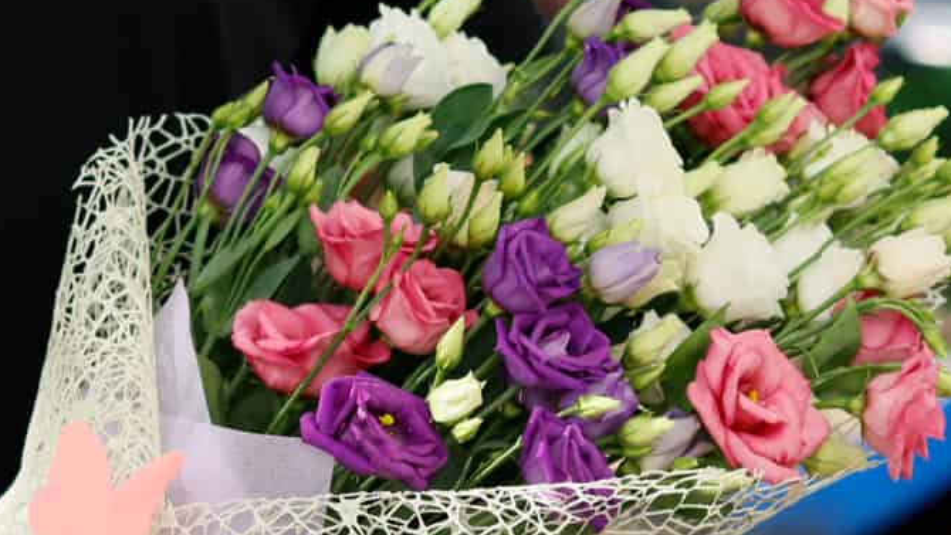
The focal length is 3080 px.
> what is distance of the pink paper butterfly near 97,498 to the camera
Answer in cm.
109.1 cm
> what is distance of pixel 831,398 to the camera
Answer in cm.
116.3 cm
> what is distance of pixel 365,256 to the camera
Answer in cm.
113.1 cm
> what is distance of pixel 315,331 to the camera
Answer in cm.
112.5 cm
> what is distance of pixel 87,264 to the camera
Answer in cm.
114.6 cm
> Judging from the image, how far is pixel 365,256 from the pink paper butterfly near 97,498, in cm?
13.6 cm
